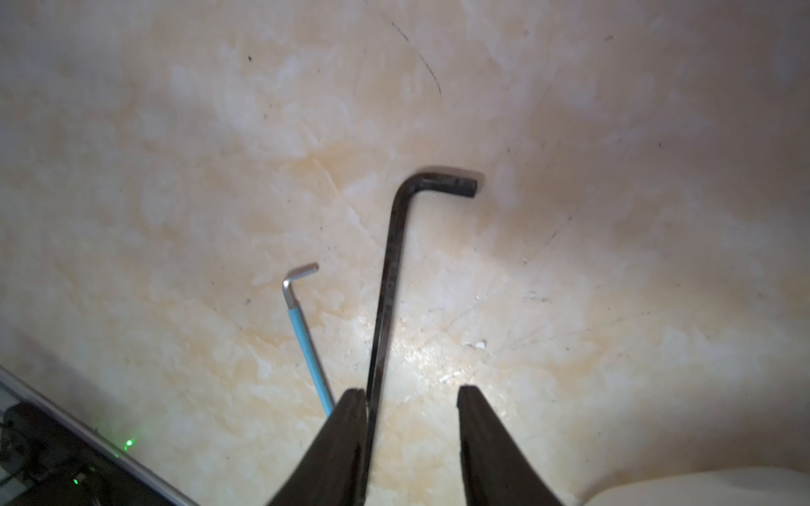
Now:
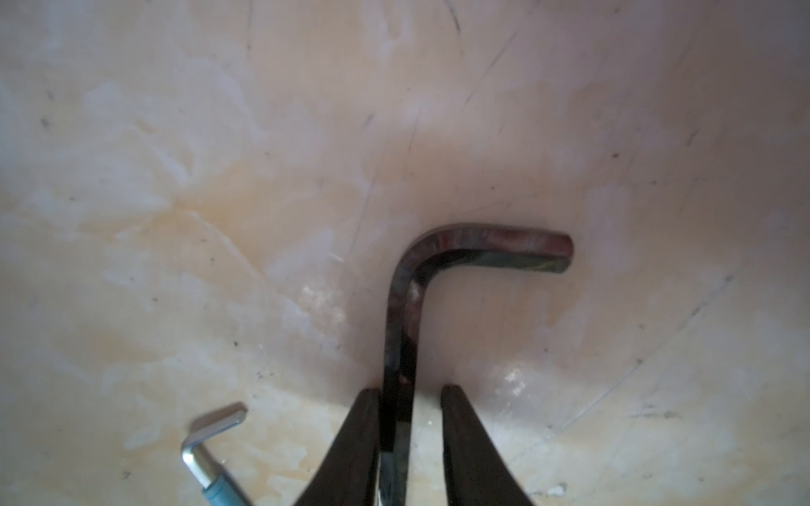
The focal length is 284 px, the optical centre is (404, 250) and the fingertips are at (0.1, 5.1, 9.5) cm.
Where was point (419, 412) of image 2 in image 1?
[406, 279]
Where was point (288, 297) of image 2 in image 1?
[350, 206]
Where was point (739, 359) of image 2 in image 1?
[581, 267]
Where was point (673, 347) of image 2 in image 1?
[543, 255]
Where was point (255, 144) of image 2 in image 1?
[349, 132]
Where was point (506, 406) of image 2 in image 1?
[453, 281]
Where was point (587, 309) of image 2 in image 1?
[496, 228]
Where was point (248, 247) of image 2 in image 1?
[336, 179]
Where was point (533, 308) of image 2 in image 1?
[469, 224]
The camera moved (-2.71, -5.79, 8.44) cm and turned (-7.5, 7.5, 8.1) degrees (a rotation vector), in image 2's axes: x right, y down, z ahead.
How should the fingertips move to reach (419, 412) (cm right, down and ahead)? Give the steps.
In image 1: (406, 279)
Lens distortion: small
Corrected for the turn = (406, 279) rotated by (7.5, -7.5, -8.1) degrees = (370, 244)
Disparity in y = 244 − 412 = -168 px
Pixels from centre = 244 − 250 = -6 px
Depth = (focal length × move down − pixels from centre × move ahead) ÷ disparity = (284 × (-5.79) − (-6) × 8.44) ÷ (-168) = (-1644.36 − (-50.64)) ÷ (-168) = -1593.72 ÷ (-168) = 9.5 cm
Right of the camera ≈ 0.5 cm
Down from the camera ≈ 5.0 cm
From the fingertips = (right, down, depth) − fingertips = (0.5, 5.0, 9.5) − (0.1, 5.1, 9.5) = (0.4, -0.1, 0.0) cm
Between the fingers? yes
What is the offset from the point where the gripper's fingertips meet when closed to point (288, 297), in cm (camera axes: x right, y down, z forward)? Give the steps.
In image 1: (350, 206)
Lens distortion: small
Corrected for the turn = (350, 206) rotated by (7.5, -7.5, -8.1) degrees = (299, 176)
Disparity in y = 176 − 297 = -121 px
Pixels from centre = 176 − 250 = -74 px
Depth = (focal length × move down − pixels from centre × move ahead) ÷ disparity = (284 × (-5.79) − (-74) × 8.44) ÷ (-121) = (-1644.36 − (-624.56)) ÷ (-121) = -1019.8 ÷ (-121) = 8.4 cm
Right of the camera = (x − centre x) × depth ÷ focal length = (288 − 404) × 8.4 ÷ 284 = -3.4 cm
Down from the camera = (y − centre y) × depth ÷ focal length = (297 − 250) × 8.4 ÷ 284 = 1.4 cm
From the fingertips = (right, down, depth) − fingertips = (-3.4, 1.4, 8.4) − (0.1, 5.1, 9.5) = (-3.5, -3.7, -1.1) cm
Between the fingers? no
